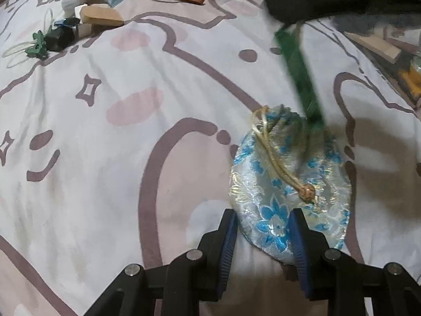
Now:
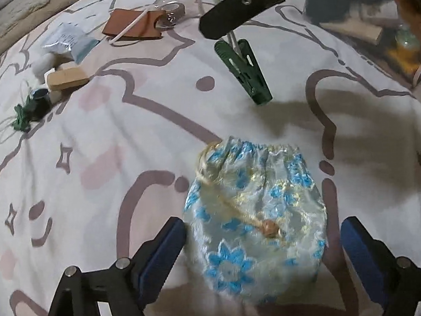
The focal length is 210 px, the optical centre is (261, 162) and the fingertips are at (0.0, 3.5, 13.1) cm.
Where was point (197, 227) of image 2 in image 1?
[250, 179]
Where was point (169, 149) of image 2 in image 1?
[211, 103]
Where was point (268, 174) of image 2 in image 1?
[309, 145]
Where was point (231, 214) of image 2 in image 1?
[276, 173]
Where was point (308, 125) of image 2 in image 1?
[333, 115]
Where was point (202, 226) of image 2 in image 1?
[255, 178]
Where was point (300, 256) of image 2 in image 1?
[328, 222]
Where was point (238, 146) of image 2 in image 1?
[288, 115]
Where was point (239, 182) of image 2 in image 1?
[284, 147]
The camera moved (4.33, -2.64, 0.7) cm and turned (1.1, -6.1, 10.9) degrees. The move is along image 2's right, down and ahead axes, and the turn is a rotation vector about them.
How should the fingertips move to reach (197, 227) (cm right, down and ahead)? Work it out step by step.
Match in image 1: (250, 179)
Lens distortion: small
With the camera's turn undone = (250, 179) rotated by (-1.1, 6.1, -10.9) degrees = (276, 183)
Parallax in x = 276 - 197 = 79 px
Pixels from centre = 276 - 261 = 15 px
Depth = (focal length * move right - pixels from centre * move ahead) / parallax = (210 * 4.33 - 15 * 0.7) / 79 = (909.3 - 10.5) / 79 = 898.8 / 79 = 11.4 cm
Right of the camera ≈ -3.7 cm
Down from the camera ≈ 3.8 cm
Offset = (right, down, depth) - fingertips = (-3.7, 3.8, 11.4) - (0.0, 3.5, 13.1) = (-3.7, 0.3, -1.7) cm
Would the fingertips close on that exact spot? maybe
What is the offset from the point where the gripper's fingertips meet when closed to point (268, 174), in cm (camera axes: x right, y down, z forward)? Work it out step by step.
Match in image 1: (309, 145)
Lens distortion: small
With the camera's turn undone = (309, 145) rotated by (-1.1, 6.1, -10.9) degrees = (329, 137)
Parallax in x = 329 - 268 = 61 px
Pixels from centre = 329 - 261 = 68 px
Depth = (focal length * move right - pixels from centre * move ahead) / parallax = (210 * 4.33 - 68 * 0.7) / 61 = (909.3 - 47.6) / 61 = 861.7 / 61 = 14.1 cm
Right of the camera = (x - centre x) * depth / focal length = (268 - 261) * 14.1 / 210 = 0.5 cm
Down from the camera = (y - centre y) * depth / focal length = (174 - 162) * 14.1 / 210 = 0.8 cm
Offset = (right, down, depth) - fingertips = (0.5, 0.8, 14.1) - (0.0, 3.5, 13.1) = (0.5, -2.7, 1.0) cm
Would the fingertips close on that exact spot? no
